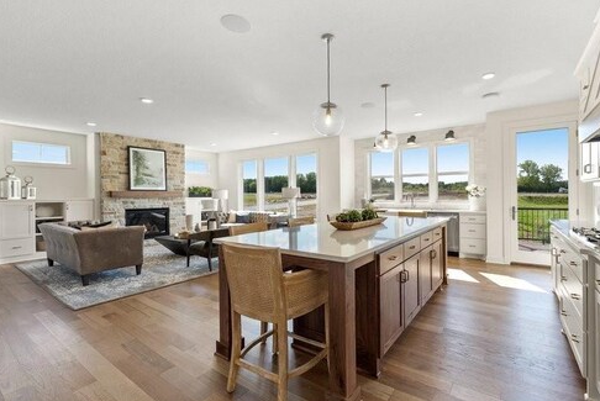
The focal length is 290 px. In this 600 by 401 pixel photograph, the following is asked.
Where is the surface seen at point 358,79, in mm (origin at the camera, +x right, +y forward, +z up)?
(720, 3465, 1438)

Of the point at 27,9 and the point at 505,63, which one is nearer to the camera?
the point at 27,9

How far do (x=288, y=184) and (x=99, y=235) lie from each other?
15.6ft

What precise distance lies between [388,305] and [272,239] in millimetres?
948

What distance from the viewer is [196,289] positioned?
3.86 metres

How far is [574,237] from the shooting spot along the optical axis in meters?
1.86

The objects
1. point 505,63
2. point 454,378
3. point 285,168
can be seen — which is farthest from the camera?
point 285,168

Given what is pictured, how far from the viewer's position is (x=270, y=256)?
1.55 meters

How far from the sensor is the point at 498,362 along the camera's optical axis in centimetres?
191

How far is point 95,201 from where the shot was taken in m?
6.96

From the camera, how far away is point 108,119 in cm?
562

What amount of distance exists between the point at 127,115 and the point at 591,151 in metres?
6.45

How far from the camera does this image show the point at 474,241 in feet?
16.4

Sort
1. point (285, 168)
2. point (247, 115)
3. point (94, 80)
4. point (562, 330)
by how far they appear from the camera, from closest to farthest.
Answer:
point (562, 330), point (94, 80), point (247, 115), point (285, 168)

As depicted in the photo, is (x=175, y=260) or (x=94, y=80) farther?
(x=175, y=260)

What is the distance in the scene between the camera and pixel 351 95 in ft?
13.2

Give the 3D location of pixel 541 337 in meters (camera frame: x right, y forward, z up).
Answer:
(1.96, 2.18, -1.11)

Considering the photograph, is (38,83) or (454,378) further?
(38,83)

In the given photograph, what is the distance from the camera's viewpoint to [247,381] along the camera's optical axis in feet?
6.35

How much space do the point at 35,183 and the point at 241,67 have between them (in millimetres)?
5693

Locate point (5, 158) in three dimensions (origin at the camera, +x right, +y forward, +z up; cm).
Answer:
(-547, 614, 78)

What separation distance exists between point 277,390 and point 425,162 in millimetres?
5542

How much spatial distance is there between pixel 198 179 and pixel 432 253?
314 inches
